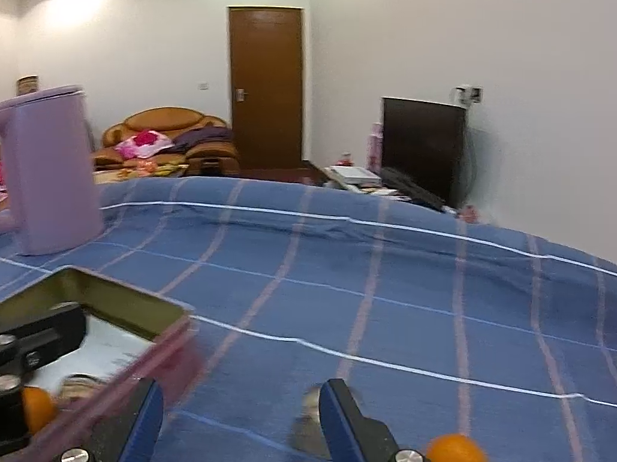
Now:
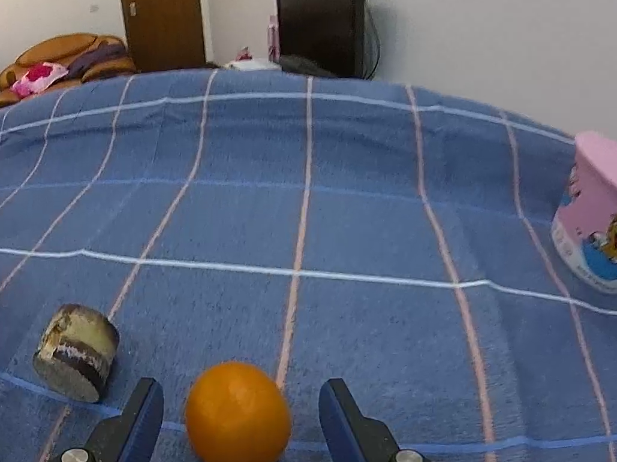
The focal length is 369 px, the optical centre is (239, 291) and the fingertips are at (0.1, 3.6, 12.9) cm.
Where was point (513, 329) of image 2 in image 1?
[596, 426]
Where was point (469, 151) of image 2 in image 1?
[571, 295]
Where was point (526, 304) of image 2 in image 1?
[604, 410]
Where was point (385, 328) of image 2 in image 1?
[516, 421]
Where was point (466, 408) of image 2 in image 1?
out of view
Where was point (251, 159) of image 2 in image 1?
[413, 284]
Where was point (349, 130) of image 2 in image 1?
[488, 270]
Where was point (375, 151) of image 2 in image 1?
[503, 289]
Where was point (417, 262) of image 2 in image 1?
[534, 378]
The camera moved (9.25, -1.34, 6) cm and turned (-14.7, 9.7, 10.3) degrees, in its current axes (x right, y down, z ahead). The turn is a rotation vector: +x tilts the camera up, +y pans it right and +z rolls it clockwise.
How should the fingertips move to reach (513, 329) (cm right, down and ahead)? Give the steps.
In image 1: (596, 426)
Lens distortion: too large to triangulate
Estimated depth: about 14.8 cm
Right of the camera: about 13.9 cm
Down from the camera: about 2.0 cm
Offset = (right, down, depth) - fingertips = (13.9, 2.0, 14.8) - (0.1, 3.6, 12.9) = (13.8, -1.6, 1.9) cm
Between the fingers? no
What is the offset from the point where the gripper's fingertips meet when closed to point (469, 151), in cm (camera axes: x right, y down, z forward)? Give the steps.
In image 1: (571, 295)
Lens distortion: too large to triangulate
Estimated depth: about 23.7 cm
Right of the camera: about 18.4 cm
Down from the camera: about -11.1 cm
Offset = (right, down, depth) - fingertips = (18.4, -11.1, 23.7) - (0.1, 3.6, 12.9) = (18.3, -14.7, 10.8) cm
Between the fingers? no
